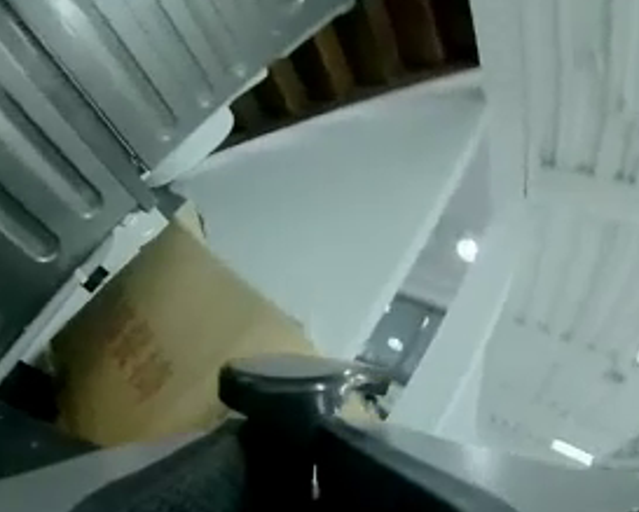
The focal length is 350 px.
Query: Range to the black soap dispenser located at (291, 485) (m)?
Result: 0.095 m
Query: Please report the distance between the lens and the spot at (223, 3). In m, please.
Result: 0.530 m
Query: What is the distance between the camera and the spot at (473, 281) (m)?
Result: 2.049 m
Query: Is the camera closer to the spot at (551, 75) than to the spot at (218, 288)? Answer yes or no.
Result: no
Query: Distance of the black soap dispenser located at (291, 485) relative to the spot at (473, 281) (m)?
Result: 2.167 m
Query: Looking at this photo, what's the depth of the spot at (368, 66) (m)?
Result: 1.717 m
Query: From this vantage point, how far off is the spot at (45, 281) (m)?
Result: 0.439 m
